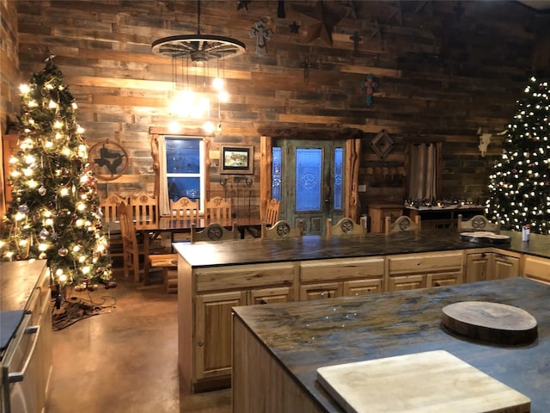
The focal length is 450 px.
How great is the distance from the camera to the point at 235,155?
7.11m

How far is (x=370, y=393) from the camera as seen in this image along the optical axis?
3.86 feet

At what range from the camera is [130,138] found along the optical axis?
656 cm

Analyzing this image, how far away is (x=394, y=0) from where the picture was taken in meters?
7.79

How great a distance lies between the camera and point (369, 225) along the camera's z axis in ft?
25.9

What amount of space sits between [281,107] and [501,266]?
460 cm

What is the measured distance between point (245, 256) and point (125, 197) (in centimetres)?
390

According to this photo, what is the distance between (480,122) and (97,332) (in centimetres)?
781

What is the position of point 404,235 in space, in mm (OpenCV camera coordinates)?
(1230, 274, 4238)

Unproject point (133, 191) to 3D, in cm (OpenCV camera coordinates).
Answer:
(-211, -22, 664)

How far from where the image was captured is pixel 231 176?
23.4 feet

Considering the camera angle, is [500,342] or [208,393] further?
[208,393]

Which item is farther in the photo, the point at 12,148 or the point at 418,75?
the point at 418,75

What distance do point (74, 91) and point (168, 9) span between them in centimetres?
183

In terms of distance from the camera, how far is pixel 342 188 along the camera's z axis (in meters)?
7.91

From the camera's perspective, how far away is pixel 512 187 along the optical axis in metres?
7.78

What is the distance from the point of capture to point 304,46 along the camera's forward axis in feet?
24.3

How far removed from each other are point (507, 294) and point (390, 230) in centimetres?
233

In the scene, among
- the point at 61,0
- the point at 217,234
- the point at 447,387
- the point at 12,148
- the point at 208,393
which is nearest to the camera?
the point at 447,387

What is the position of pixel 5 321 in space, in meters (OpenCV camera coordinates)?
(-1.13, 0.48, 1.87)

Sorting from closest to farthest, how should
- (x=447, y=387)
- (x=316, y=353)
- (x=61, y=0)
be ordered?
(x=447, y=387) → (x=316, y=353) → (x=61, y=0)

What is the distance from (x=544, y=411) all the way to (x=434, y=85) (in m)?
7.98

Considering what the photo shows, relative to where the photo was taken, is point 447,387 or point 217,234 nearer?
point 447,387
